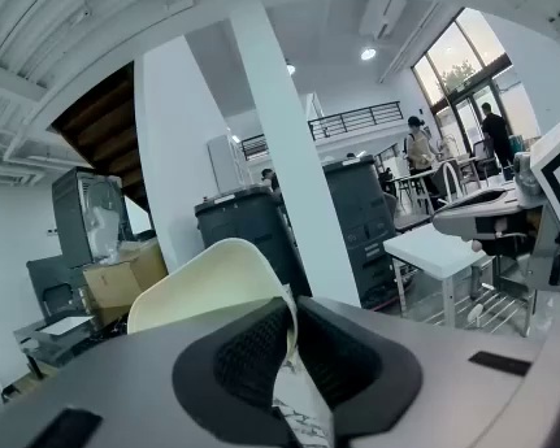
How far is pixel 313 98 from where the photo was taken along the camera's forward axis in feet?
18.258

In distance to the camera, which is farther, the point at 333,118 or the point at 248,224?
the point at 333,118

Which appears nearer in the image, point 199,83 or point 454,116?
point 199,83

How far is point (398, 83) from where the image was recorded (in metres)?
4.915

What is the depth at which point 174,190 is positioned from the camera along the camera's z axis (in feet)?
4.502

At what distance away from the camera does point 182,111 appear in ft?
5.756

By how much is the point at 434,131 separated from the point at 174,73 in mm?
7186

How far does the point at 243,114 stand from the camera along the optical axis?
5818 millimetres

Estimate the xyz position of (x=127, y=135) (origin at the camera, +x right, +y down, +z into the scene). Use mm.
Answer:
(-1869, -1017, 1903)

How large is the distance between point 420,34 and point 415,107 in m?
2.320

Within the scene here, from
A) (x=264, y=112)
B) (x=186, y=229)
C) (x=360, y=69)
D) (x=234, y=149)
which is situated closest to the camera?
(x=264, y=112)

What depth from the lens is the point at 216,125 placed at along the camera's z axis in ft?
9.794

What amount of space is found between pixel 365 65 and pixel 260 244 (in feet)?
23.815

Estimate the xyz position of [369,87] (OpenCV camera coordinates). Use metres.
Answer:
(2.967, -4.458, 5.159)

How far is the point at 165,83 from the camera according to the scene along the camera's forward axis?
57.15 inches

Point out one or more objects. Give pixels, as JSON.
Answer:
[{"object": "cream chair", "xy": [200, 277]}]

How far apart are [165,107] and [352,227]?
1.840 meters

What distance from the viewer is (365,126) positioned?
17.509 feet
